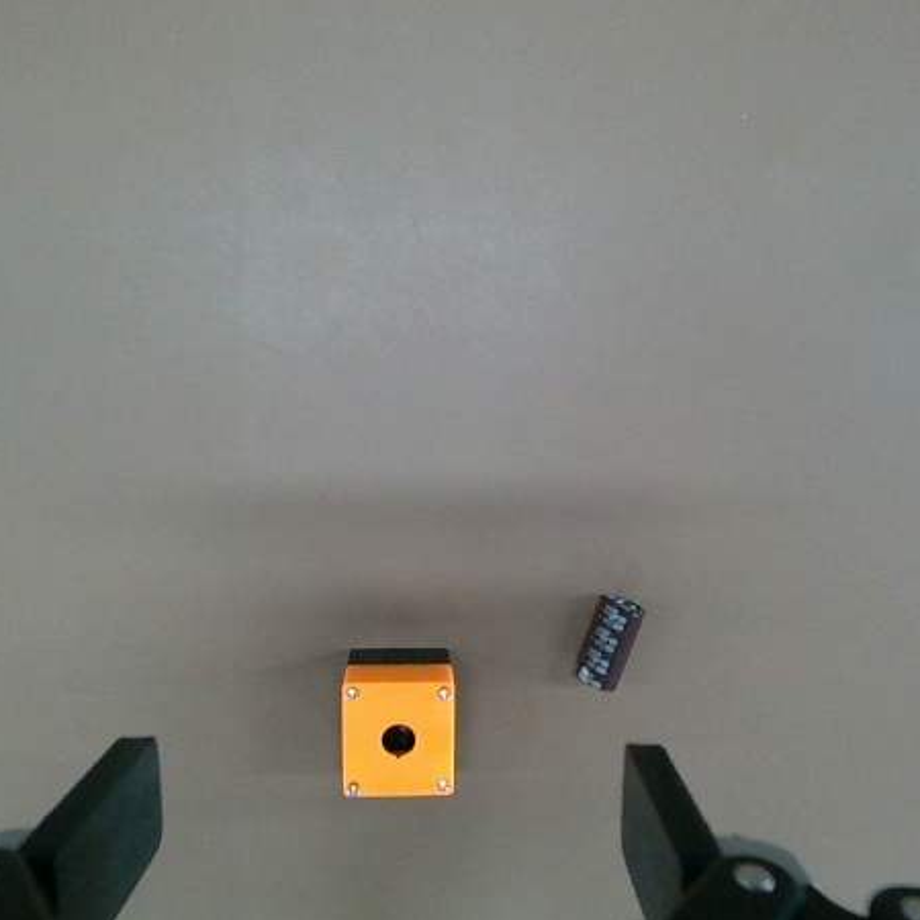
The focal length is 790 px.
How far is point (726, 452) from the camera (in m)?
0.55
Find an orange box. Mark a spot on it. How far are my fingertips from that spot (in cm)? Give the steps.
Where the fingertips would meet: at (398, 763), depth ≈ 16.4 cm
Orange box: at (397, 692), depth ≈ 50.4 cm
Ahead = object depth - fingertip depth = 50.4 - 16.4 = 34.0 cm
Right of the fingertips ≈ -2.3 cm
Down from the fingertips ≈ 7.8 cm
Total distance = sqrt(ahead^2 + right^2 + down^2) = sqrt(34.0^2 + (-2.3)^2 + 7.8^2) = 35.0 cm
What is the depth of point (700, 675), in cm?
57.5
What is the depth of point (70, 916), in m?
0.12
